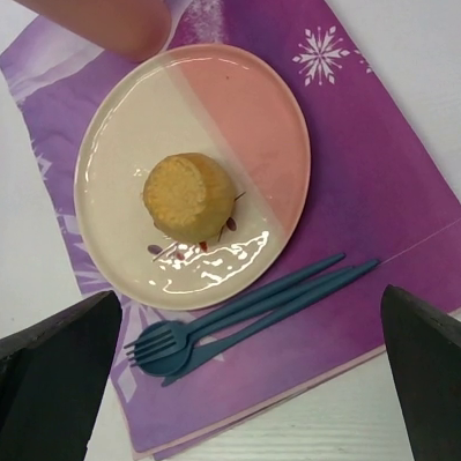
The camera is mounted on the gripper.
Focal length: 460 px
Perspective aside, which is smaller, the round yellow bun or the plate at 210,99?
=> the round yellow bun
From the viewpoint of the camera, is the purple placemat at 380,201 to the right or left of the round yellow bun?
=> right
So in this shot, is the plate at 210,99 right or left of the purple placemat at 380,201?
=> left
